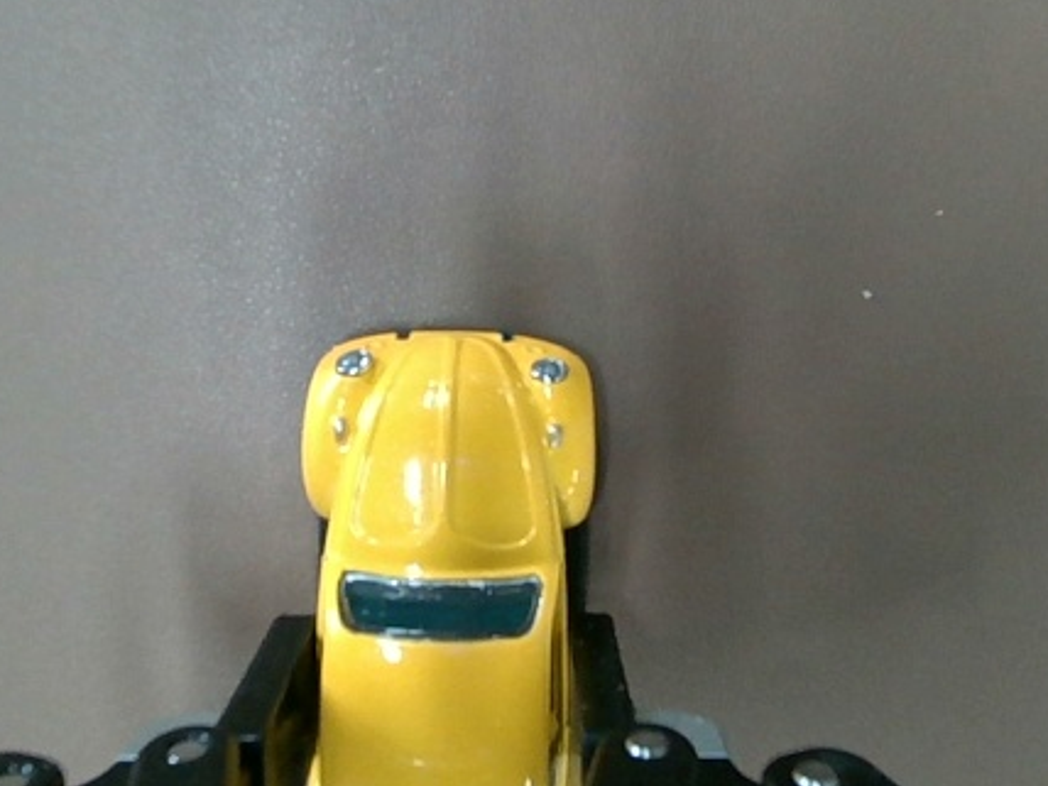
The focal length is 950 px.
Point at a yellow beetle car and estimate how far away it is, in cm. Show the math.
Location: (446, 441)
Edges: (319, 607), (566, 607)
Size in the image = 566 - 319 = 247 px
Physical size ≈ 3.7 cm
Depth = focal length · physical size / size in the image = 950 · 3.7 / 247 = 14.2 cm
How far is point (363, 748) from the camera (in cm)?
13.5
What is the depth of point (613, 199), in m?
0.163
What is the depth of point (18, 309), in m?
0.165
